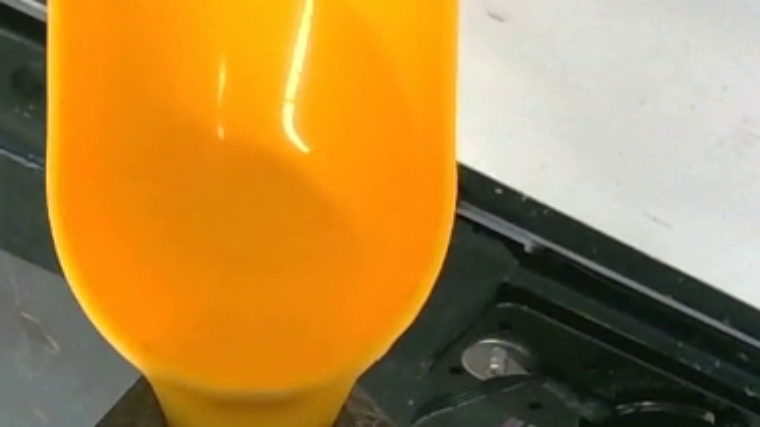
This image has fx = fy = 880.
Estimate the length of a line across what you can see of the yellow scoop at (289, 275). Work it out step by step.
Physical size ≈ 5.2 cm
Edge pixels: (67, 275), (434, 275)
Size in pixels = 434 − 67 = 367 px
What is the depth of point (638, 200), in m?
0.30
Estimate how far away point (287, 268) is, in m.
0.12
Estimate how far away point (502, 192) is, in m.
0.31
